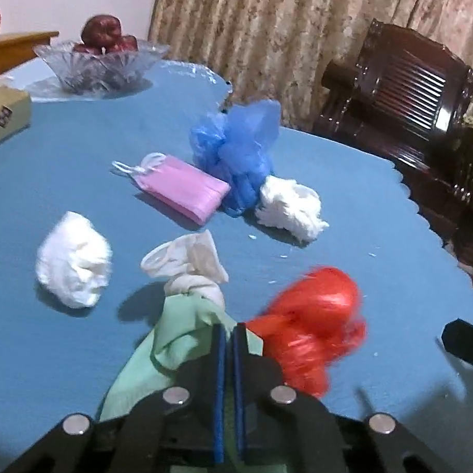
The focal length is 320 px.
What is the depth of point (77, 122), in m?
0.375
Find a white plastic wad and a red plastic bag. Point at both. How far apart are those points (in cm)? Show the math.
White plastic wad: pixel (290, 207), depth ≈ 25.4 cm
Red plastic bag: pixel (316, 321), depth ≈ 16.1 cm
Offset in the image plane ≈ 7.4 cm
Depth offset = 25.4 - 16.1 = 9.3 cm
Distance = sqrt(offset in the image plane^2 + depth offset^2) = sqrt(7.4^2 + 9.3^2) = 11.9 cm
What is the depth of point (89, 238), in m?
0.167
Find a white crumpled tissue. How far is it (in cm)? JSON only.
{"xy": [73, 267], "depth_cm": 15.8}
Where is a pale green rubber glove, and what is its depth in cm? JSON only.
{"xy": [174, 331], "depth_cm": 13.9}
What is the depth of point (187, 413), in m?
0.073
